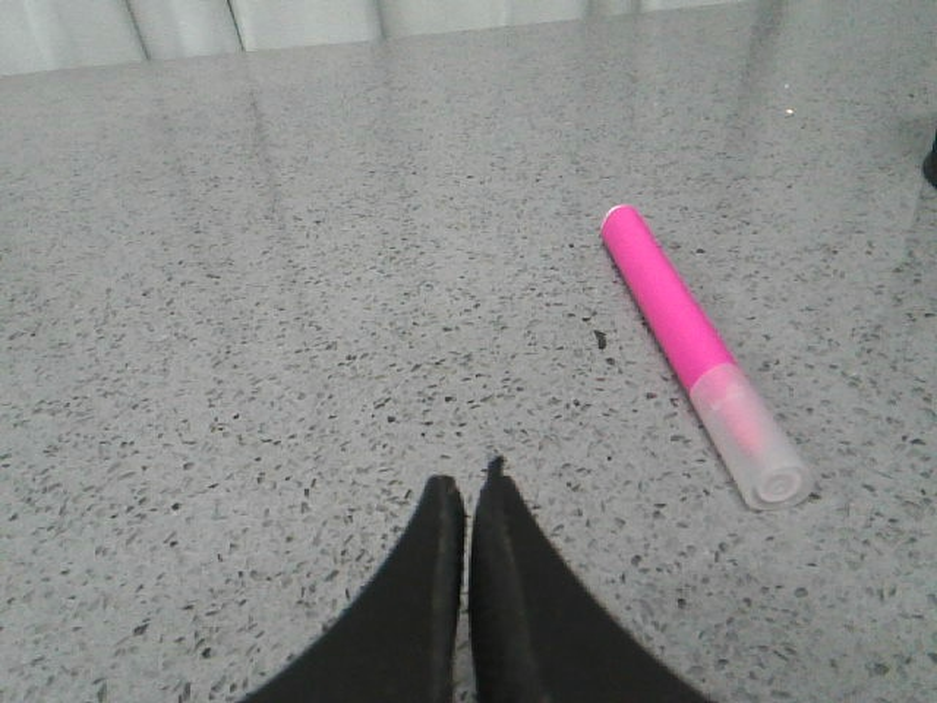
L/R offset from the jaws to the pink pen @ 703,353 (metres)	right 0.06
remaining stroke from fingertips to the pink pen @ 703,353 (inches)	3
